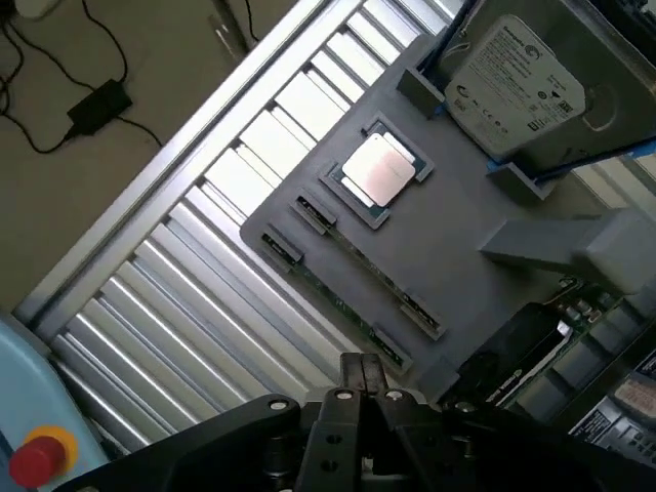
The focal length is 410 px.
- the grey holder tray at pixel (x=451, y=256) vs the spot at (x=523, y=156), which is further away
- The grey holder tray at pixel (x=451, y=256) is the farther one.
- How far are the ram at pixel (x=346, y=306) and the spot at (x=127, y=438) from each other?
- About 207 mm, straight-line.
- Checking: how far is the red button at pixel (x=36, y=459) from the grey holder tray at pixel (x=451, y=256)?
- Around 312 mm.
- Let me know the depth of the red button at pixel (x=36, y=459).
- About 256 mm.
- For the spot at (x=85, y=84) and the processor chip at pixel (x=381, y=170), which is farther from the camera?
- The spot at (x=85, y=84) is deeper.
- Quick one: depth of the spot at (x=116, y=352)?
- Its depth is about 318 mm.
